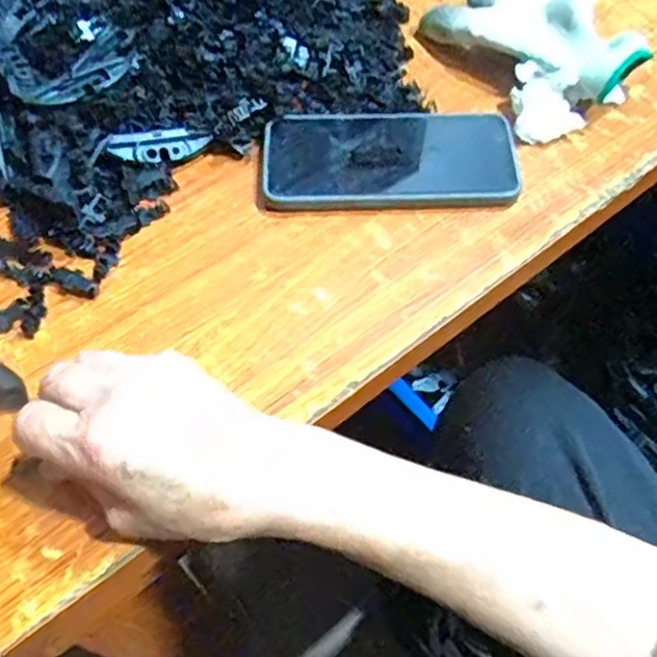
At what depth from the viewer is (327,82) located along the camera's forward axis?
19.47 inches

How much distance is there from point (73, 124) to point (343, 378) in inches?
10.14

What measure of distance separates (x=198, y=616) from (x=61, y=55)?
2.028ft

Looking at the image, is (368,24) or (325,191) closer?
(325,191)

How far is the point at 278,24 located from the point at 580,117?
8.87 inches

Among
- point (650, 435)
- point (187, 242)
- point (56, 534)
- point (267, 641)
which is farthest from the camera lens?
point (267, 641)

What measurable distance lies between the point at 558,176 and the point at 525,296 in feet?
1.230

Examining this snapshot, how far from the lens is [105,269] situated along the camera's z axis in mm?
422

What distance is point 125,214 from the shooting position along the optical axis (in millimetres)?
439

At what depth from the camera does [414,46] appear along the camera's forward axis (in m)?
0.533

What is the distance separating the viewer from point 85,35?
51.4 cm

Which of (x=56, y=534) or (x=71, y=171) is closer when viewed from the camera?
(x=56, y=534)

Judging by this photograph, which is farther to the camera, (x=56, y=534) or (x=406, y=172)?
(x=406, y=172)

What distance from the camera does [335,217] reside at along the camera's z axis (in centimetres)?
44.1

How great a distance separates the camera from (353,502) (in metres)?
0.319

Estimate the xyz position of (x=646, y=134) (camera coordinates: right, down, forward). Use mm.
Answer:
(218, -133, 473)

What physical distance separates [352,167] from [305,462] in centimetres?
21.5

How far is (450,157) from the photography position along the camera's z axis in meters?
0.446

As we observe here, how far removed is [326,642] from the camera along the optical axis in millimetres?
824

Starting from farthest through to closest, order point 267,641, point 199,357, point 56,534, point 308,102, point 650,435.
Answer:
point 267,641 → point 650,435 → point 308,102 → point 199,357 → point 56,534

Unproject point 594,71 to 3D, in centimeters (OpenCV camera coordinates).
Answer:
(18.0, -17.4, 46.7)

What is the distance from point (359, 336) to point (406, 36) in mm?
274

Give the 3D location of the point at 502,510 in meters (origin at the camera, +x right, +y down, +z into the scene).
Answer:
(0.086, 0.090, 0.339)
